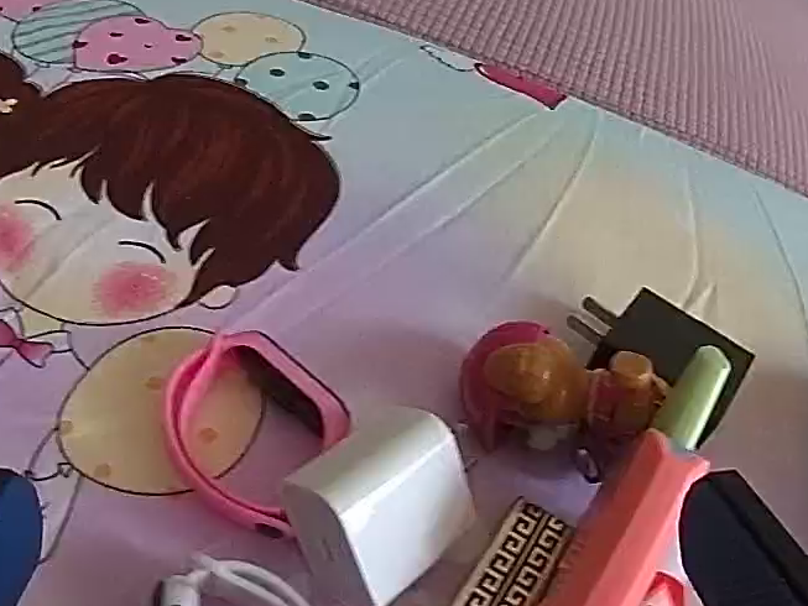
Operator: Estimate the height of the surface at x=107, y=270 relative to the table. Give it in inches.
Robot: 0.0 inches.
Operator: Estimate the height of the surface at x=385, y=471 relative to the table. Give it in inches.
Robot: 1.3 inches.
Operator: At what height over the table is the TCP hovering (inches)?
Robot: 3.4 inches.
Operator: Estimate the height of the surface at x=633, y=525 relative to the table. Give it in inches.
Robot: 1.6 inches.
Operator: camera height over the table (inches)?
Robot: 8.0 inches.
